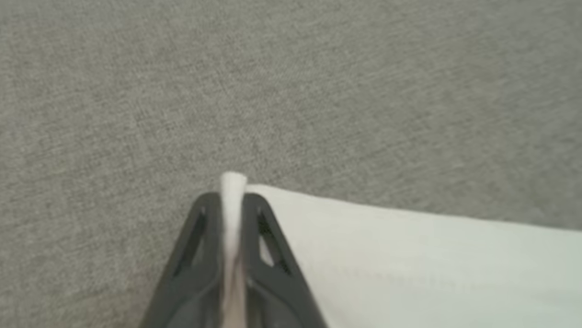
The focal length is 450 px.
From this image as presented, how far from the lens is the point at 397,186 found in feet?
0.39

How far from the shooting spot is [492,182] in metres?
0.12

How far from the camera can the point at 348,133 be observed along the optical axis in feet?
0.41

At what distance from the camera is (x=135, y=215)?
0.333 feet

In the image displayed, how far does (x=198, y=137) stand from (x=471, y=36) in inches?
4.01

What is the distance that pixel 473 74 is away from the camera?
0.483 ft

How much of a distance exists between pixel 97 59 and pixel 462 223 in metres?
0.11

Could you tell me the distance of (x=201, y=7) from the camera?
0.496 ft

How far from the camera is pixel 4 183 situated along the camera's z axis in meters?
0.10

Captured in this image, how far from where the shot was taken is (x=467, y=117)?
0.444ft

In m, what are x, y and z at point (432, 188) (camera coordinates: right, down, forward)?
(0.036, 0.006, 0.119)

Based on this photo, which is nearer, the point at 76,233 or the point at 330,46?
the point at 76,233

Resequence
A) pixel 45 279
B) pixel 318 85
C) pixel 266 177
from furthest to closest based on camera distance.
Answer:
pixel 318 85 → pixel 266 177 → pixel 45 279

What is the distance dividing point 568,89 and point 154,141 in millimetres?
130

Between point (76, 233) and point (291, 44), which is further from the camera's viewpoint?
point (291, 44)

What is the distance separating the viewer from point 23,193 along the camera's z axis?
0.10 metres

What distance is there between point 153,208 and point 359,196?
0.167 ft

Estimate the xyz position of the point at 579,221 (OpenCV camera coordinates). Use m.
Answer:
(0.074, 0.015, 0.121)

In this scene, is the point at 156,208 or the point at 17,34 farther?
the point at 17,34

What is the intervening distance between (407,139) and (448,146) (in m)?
0.01

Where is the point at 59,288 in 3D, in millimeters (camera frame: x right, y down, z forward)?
(-49, 26, 89)

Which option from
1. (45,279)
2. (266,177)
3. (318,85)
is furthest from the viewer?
(318,85)
